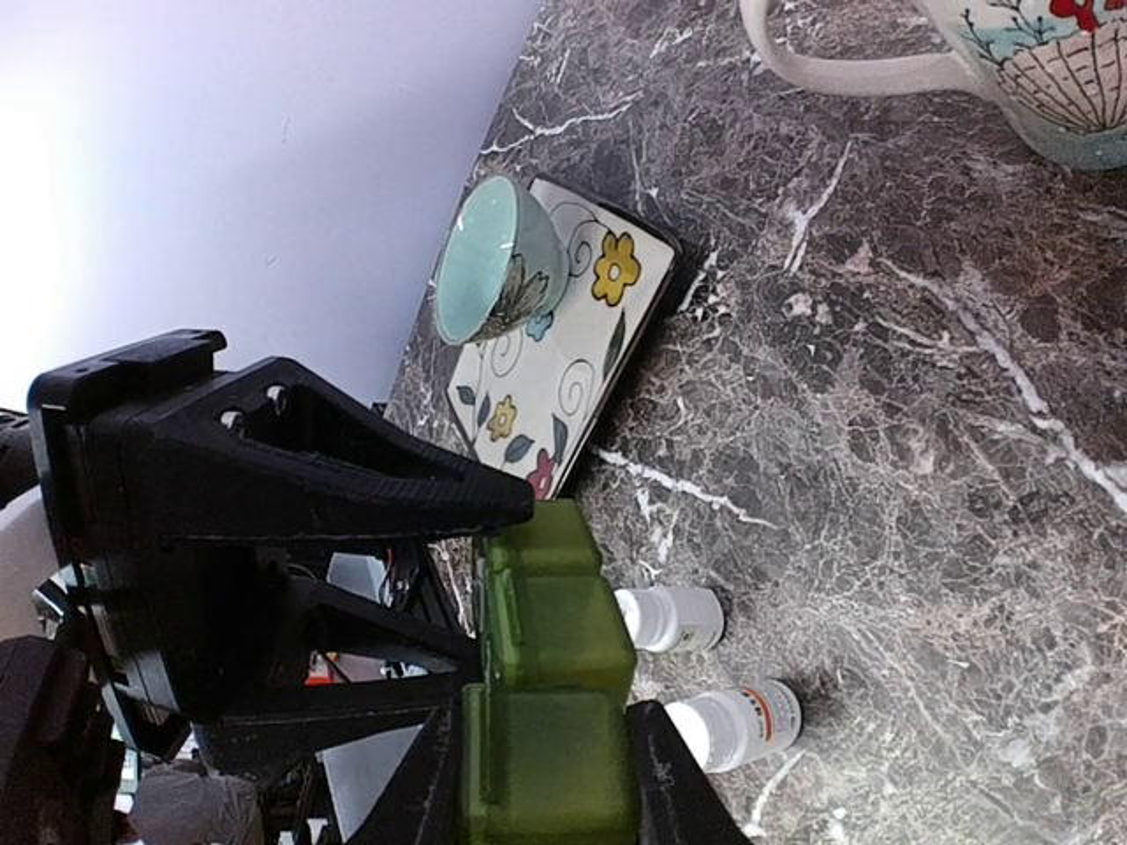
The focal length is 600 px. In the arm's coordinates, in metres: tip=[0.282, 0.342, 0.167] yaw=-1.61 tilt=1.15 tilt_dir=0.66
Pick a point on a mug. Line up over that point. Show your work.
Mug: at (522, 289)
Spot straight below the gripper: (915, 649)
Error right in the image ~ -0.177 m
Error up in the image ~ 0.210 m
Image right, in the arm's axes = (cos(yaw), sin(yaw)) = (cos(-1.61), sin(-1.61)) = (-0.039, -0.999)
Image up, in the arm's axes = (-sin(yaw), cos(yaw)) = (0.999, -0.039)
Move = error right * image right + error up * image up = -0.177 * (-0.039, -0.999) + 0.210 * (0.999, -0.039) = (0.217, 0.169) m
Goal = tip + move = (0.282, 0.342) + (0.217, 0.169) = (0.499, 0.511) m
Distance to move = sqrt(0.217**2 + 0.169**2) = 0.275 m
Lined up before moving (within 0.02 m)? 0.275 >= 0.02, so no
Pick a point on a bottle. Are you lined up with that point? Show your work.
Bottle: at (666, 617)
Spot straight below the gripper: (915, 649)
Error right in the image ~ -0.094 m
Error up in the image ~ 0.020 m
Image right, in the arm's axes = (cos(yaw), sin(yaw)) = (cos(-1.61), sin(-1.61)) = (-0.039, -0.999)
Image up, in the arm's axes = (-sin(yaw), cos(yaw)) = (0.999, -0.039)
Move = error right * image right + error up * image up = -0.094 * (-0.039, -0.999) + 0.020 * (0.999, -0.039) = (0.024, 0.093) m
Goal = tip + move = (0.282, 0.342) + (0.024, 0.093) = (0.306, 0.435) m
Distance to move = sqrt(0.024**2 + 0.093**2) = 0.096 m
Lined up (within 0.02 m)? 0.096 >= 0.02, so no
